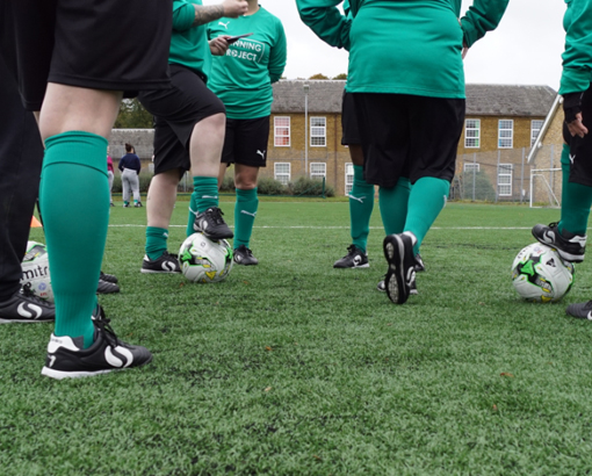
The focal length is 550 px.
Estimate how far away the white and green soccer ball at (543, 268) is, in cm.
261.7
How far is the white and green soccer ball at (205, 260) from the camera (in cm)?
319.5
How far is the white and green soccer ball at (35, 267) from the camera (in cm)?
242.4
